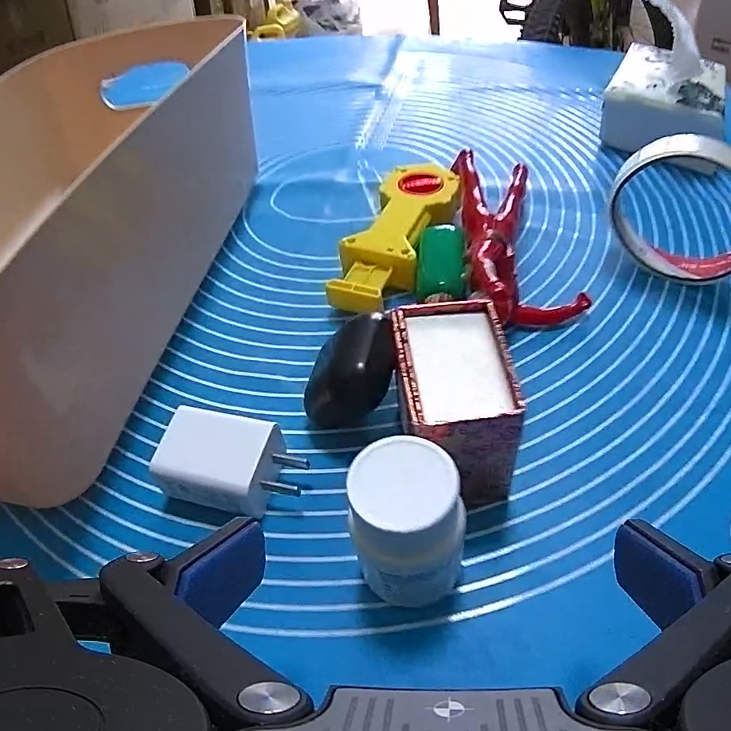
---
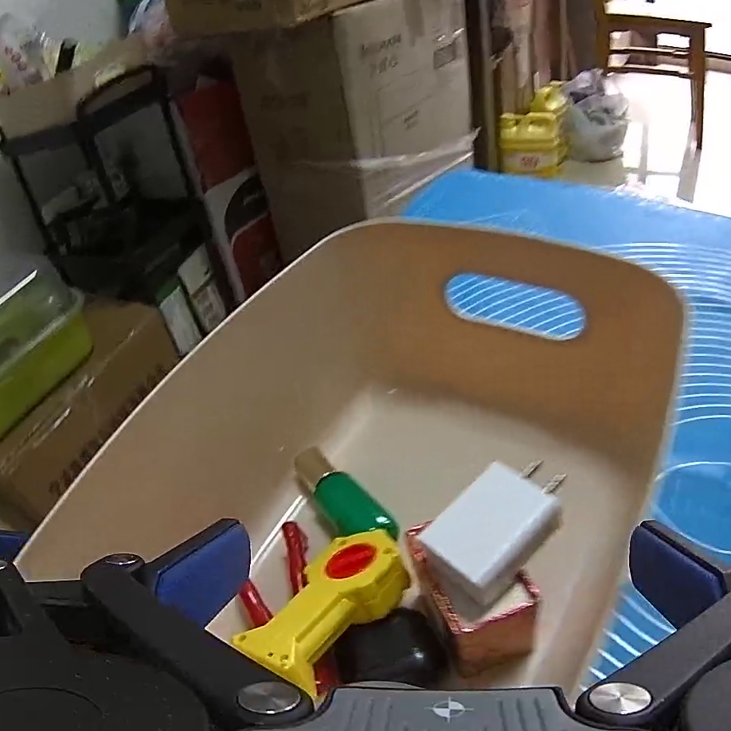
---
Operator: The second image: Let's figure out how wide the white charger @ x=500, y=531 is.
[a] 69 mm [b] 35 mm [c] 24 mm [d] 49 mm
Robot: d
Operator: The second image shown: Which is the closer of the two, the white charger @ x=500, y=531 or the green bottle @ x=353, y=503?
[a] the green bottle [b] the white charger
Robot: b
